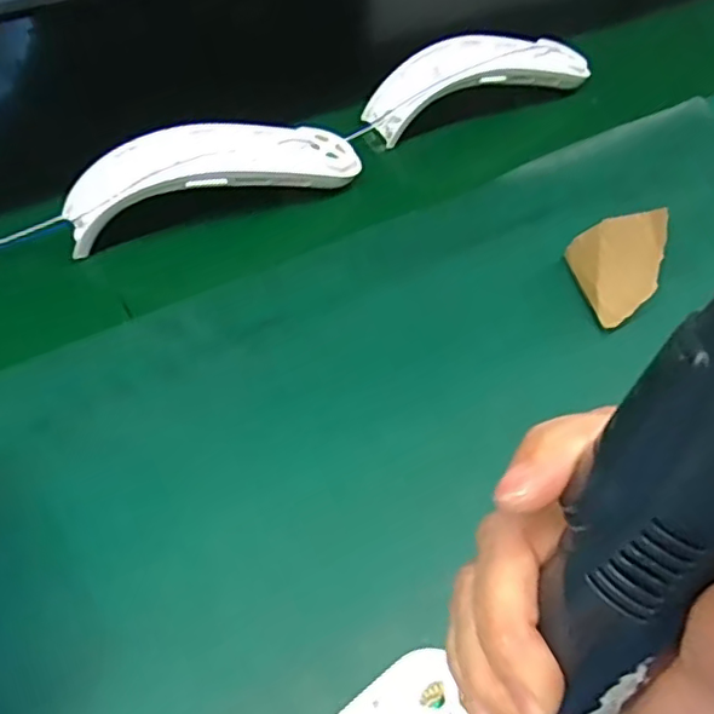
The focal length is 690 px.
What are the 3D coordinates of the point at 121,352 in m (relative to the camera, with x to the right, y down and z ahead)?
(-0.130, -0.002, 0.382)

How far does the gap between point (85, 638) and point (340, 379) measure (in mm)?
169

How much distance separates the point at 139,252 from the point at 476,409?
0.806 feet

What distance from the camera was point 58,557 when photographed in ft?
1.04

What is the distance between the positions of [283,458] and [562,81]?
383 mm

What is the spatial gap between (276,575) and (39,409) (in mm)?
152

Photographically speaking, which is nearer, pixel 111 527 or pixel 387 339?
pixel 111 527

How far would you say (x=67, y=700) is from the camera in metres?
0.28

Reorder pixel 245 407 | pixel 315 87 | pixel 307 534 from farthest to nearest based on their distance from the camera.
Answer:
1. pixel 315 87
2. pixel 245 407
3. pixel 307 534

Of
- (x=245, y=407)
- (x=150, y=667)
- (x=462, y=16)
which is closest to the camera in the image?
(x=150, y=667)

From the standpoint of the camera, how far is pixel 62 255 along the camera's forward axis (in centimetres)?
43.5

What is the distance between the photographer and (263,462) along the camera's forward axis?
0.35 m

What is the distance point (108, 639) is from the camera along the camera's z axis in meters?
0.30

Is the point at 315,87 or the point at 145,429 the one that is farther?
the point at 315,87

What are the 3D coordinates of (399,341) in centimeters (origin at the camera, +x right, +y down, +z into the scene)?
(2.4, -0.8, 38.1)

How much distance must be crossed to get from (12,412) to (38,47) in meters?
1.40

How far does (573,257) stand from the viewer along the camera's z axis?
0.43 meters

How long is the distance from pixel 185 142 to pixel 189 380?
6.88 inches

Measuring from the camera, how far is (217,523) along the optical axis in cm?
33.6

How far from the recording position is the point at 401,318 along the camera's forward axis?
39.5 centimetres

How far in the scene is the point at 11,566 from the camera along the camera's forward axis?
311 mm

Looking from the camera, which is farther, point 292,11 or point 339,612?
point 292,11

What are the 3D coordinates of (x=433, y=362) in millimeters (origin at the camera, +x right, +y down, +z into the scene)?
(41, 3, 370)
